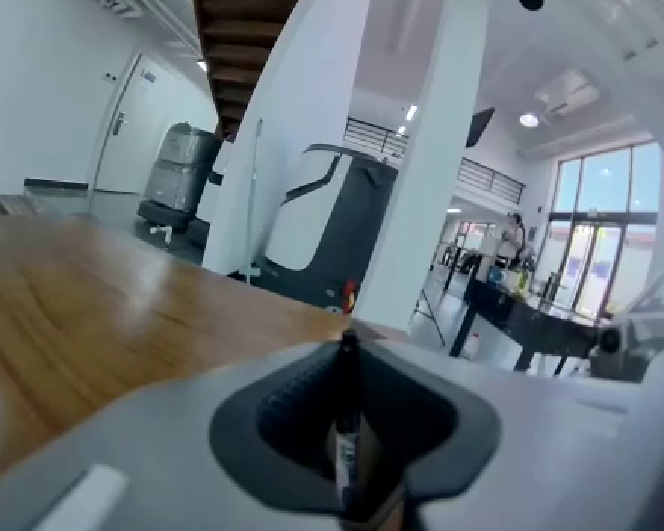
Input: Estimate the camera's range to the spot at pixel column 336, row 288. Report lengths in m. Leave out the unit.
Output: 1.31
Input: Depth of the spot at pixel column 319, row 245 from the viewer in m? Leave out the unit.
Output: 1.29
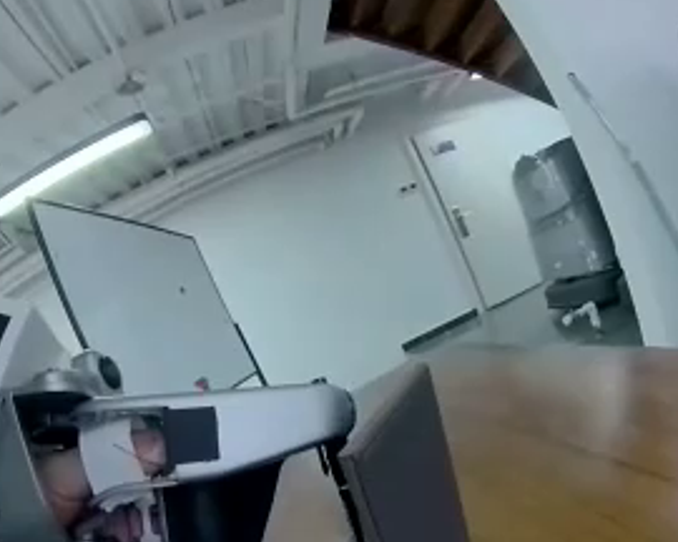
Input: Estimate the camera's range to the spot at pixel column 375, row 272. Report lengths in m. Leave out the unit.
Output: 3.66
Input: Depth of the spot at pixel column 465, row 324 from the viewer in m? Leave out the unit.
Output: 3.65
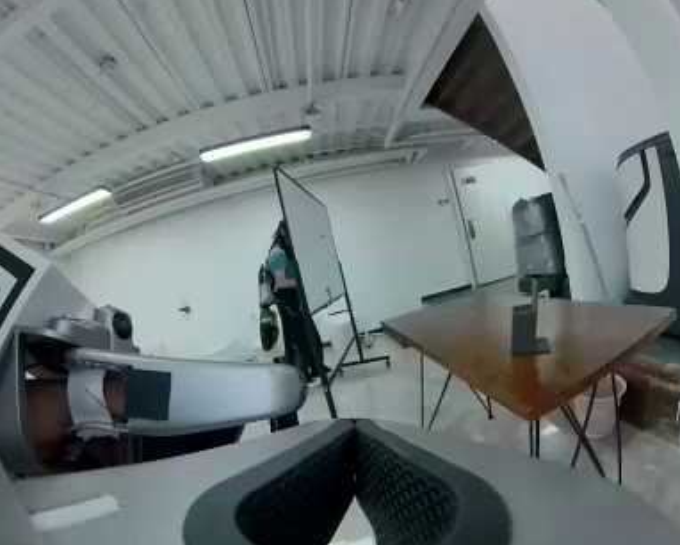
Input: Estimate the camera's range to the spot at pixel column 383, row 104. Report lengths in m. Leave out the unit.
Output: 2.81
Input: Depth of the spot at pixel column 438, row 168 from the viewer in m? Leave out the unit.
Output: 4.07
